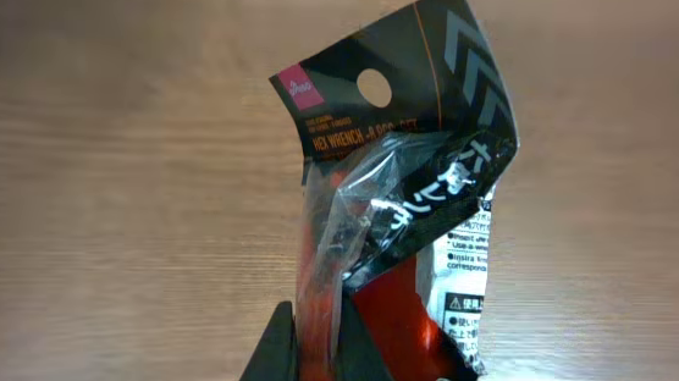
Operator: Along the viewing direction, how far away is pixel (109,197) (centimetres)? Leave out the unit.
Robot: 23.2
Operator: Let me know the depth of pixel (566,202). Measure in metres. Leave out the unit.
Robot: 0.288
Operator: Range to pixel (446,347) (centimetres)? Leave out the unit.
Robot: 10.1
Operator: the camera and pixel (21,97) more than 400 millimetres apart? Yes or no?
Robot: No
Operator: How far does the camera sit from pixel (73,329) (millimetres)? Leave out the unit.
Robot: 227
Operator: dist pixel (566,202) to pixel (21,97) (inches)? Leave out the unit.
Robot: 14.2
